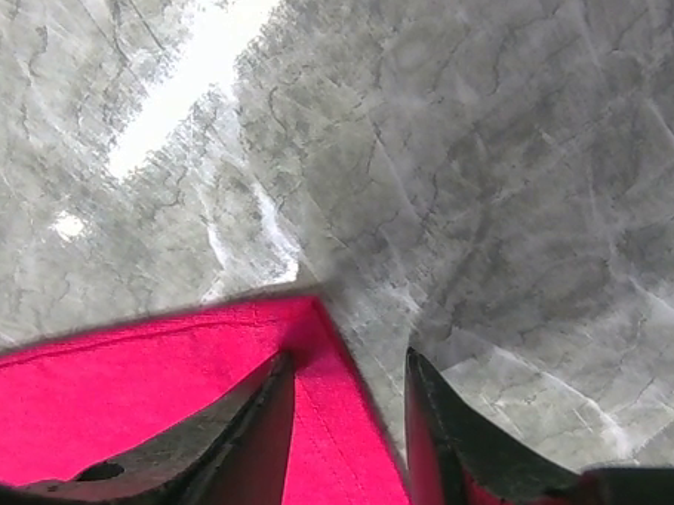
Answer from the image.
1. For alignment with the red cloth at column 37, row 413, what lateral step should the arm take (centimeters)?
10.2 cm left.
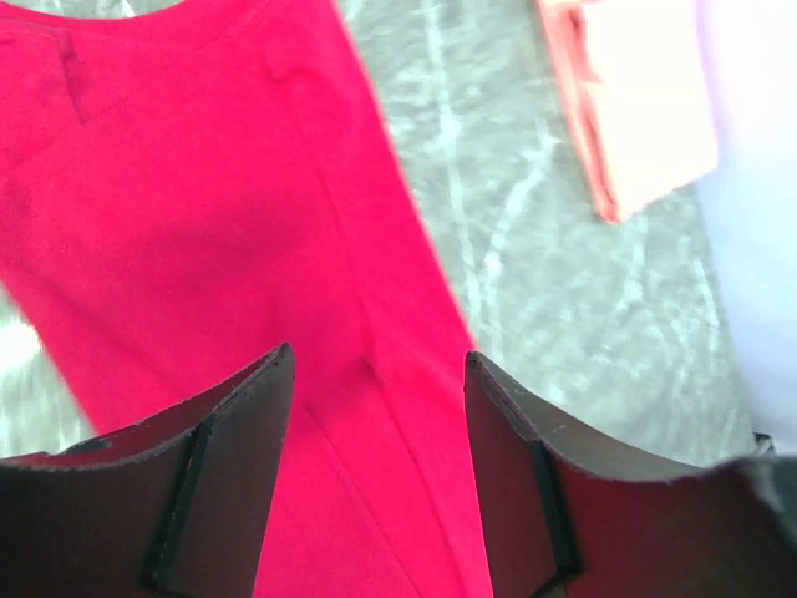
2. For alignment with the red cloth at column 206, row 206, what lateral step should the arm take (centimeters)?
10.5 cm left.
